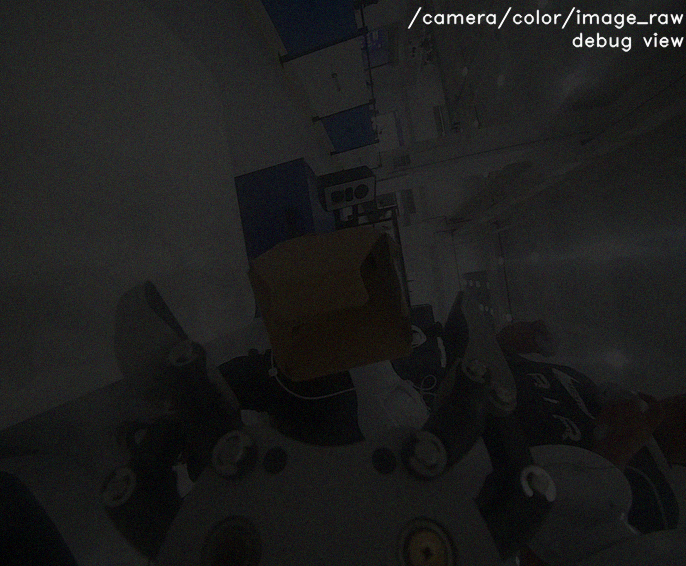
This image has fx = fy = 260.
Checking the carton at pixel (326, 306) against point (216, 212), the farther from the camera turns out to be point (216, 212).
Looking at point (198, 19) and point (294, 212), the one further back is point (198, 19).
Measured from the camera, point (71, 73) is 27 centimeters away.
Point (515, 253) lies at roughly 617 centimeters from the camera.
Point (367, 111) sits 431 centimeters from the camera.
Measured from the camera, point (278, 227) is 67 centimeters away.
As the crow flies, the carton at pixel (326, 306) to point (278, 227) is 62 centimeters.
